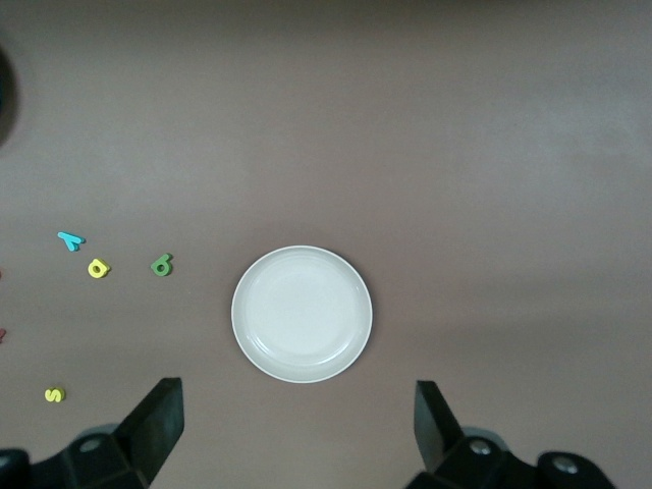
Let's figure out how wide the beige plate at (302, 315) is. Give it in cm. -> 19.8
